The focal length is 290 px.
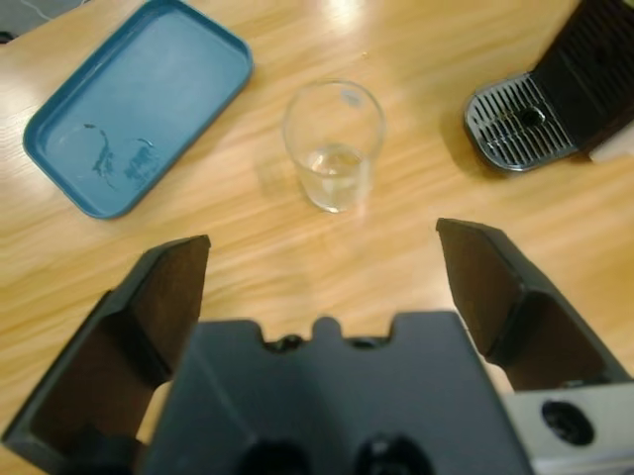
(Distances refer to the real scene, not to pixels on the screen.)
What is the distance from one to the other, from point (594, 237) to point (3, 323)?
0.57 m

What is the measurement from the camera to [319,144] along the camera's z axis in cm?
29.2

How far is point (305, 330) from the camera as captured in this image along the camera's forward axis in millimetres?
263

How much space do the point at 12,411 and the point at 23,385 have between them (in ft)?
0.09

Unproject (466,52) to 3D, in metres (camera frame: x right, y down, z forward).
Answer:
(0.144, -0.206, 0.295)

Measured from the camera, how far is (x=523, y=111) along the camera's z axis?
25.3cm

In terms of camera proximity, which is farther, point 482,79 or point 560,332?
point 482,79

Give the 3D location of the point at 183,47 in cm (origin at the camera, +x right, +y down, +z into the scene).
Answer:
(-15.6, -23.2, 32.4)

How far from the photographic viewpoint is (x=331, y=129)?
0.28 metres

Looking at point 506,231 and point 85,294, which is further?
point 85,294

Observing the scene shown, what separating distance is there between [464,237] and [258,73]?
0.31 meters

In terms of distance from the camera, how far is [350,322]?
261 mm

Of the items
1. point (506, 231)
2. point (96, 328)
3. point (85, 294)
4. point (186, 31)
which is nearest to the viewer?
point (96, 328)

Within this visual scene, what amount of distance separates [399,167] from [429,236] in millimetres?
72

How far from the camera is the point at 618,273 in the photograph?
24.7cm

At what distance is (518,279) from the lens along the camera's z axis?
0.07 metres

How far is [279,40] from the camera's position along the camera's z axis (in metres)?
0.32

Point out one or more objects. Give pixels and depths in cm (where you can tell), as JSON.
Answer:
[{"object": "glass", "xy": [334, 143]}, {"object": "blue tray", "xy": [140, 119], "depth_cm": 31.4}, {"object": "coffee", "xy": [336, 171]}]
